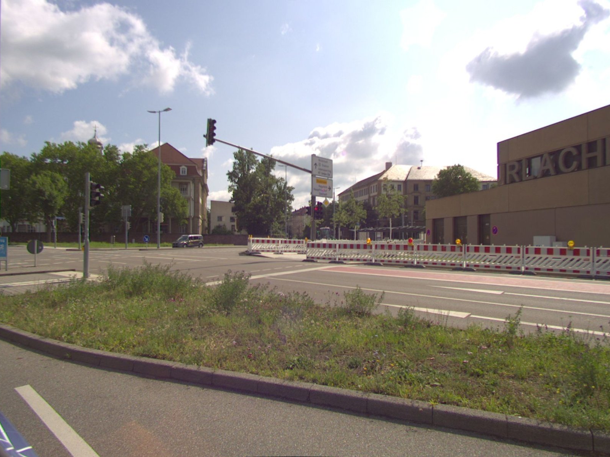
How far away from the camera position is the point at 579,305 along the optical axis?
8.00 metres

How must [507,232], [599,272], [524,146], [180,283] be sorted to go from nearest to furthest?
1. [180,283]
2. [599,272]
3. [524,146]
4. [507,232]

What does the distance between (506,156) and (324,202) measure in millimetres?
12491

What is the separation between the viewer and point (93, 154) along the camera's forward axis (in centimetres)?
6858

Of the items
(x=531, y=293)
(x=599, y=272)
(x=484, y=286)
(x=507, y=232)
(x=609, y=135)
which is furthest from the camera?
(x=507, y=232)

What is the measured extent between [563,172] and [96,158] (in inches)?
2805

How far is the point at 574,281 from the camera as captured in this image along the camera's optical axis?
1152 centimetres

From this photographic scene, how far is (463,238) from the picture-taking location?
30.2m

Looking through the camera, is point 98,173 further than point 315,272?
Yes

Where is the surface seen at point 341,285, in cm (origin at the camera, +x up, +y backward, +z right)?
(-159, -1093, 103)

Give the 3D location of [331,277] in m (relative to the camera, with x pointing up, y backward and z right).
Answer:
(-1.59, -12.58, 0.86)

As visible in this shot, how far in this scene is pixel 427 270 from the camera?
15287 mm

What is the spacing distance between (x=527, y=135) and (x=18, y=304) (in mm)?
26063

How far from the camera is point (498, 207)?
25.8 m

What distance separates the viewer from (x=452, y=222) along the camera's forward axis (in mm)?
30842

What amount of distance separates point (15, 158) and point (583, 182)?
8307 cm

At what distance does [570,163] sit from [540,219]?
3454 mm

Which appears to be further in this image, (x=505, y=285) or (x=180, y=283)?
(x=505, y=285)

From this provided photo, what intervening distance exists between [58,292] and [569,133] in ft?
78.9

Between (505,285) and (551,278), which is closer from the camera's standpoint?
(505,285)

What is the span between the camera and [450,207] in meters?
31.2

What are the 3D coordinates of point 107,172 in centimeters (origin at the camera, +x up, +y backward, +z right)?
(1000, -6843, -3603)

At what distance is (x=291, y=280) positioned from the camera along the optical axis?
11985 millimetres
